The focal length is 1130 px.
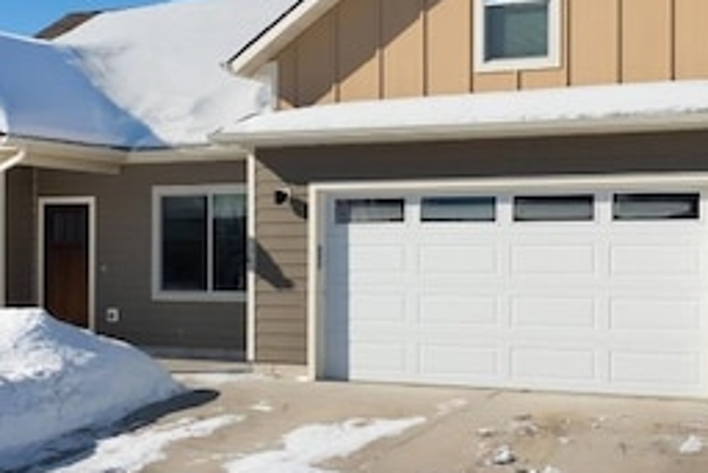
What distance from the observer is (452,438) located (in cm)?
974

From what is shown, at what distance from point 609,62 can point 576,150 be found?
1178 mm

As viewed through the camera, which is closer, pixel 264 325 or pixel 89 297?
pixel 264 325

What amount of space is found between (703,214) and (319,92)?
4628mm

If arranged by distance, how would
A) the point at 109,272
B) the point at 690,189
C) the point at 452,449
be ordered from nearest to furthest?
the point at 452,449
the point at 690,189
the point at 109,272

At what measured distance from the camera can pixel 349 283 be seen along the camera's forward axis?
12.7m

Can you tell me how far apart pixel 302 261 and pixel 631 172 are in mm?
3755

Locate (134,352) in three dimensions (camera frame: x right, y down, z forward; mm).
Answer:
(-2366, 1242, 12051)

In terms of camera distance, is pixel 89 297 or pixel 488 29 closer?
pixel 488 29

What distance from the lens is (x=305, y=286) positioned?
1279cm

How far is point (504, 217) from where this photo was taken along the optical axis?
12.0m

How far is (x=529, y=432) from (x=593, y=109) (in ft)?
11.1

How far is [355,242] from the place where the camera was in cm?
1269

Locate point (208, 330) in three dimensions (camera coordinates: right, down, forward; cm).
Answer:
(-198, 127, 1529)

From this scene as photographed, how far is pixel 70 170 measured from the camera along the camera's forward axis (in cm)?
1568

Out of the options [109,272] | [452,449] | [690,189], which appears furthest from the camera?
[109,272]

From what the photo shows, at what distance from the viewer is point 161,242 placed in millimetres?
15558

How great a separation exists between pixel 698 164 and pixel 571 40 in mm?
2054

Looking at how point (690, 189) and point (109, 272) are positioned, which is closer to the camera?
point (690, 189)

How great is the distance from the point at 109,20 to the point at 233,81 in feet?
16.1

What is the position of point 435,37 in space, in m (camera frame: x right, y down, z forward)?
(0.93, -2.28, 12.83)

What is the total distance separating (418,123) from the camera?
11868 millimetres

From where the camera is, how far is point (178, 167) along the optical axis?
15354mm
